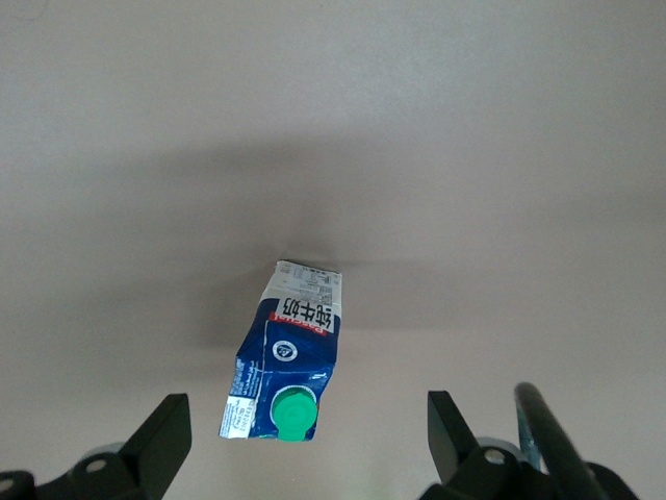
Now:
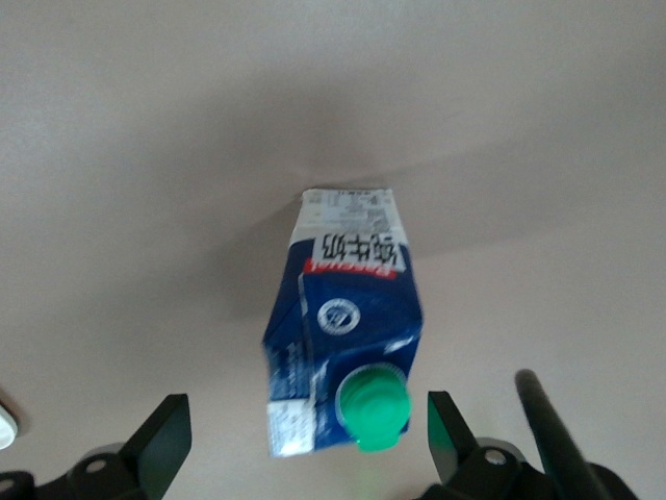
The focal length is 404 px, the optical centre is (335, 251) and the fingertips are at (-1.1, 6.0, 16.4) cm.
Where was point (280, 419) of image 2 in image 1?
[233, 409]
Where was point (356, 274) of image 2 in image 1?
[302, 327]
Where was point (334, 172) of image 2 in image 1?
[303, 252]
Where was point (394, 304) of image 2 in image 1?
[320, 351]
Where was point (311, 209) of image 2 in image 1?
[281, 276]
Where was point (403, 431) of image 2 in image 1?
[307, 433]
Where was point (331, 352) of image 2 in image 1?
[275, 371]
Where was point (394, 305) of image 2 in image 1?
[320, 352]
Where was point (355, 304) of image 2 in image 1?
[295, 346]
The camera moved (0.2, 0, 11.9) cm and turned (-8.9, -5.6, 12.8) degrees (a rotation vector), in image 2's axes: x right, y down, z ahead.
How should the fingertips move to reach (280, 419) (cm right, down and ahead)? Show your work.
Same point in image 1: (233, 409)
Lens distortion: small
Corrected for the turn = (233, 409) rotated by (8.9, 5.6, -12.8) degrees = (306, 352)
Parallax in y = 352 - 419 = -67 px
Pixels from centre = 352 - 251 = 101 px
Depth = (focal length · move down - pixels from centre · move ahead) / parallax = (404 · 0 - 101 · 11.9) / (-67) = (0 - 1201.9) / (-67) = -1201.9 / (-67) = 17.9 cm
Right of the camera = (x - centre x) · depth / focal length = (280 - 335) · 17.9 / 404 = -2.4 cm
Down from the camera = (y - centre y) · depth / focal length = (419 - 251) · 17.9 / 404 = 7.4 cm
Offset = (right, down, depth) - fingertips = (-2.4, 7.4, 17.9) - (-1.1, 6.0, 16.4) = (-1.3, 1.4, 1.5) cm
Between the fingers? maybe
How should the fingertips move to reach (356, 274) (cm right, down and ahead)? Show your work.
Same point in image 1: (302, 327)
Lens distortion: small
Corrected for the turn = (302, 327) rotated by (8.9, 5.6, -12.8) degrees = (352, 265)
Parallax in y = 265 - 274 = -9 px, too small to triangulate
Depth ≈ 20.8 cm
Right of the camera = (x - centre x) · depth / focal length = (356 - 335) · 20.8 / 404 = 1.1 cm
Down from the camera = (y - centre y) · depth / focal length = (274 - 251) · 20.8 / 404 = 1.2 cm
Offset = (right, down, depth) - fingertips = (1.1, 1.2, 20.8) - (-1.1, 6.0, 16.4) = (2.2, -4.8, 4.4) cm
Between the fingers? no
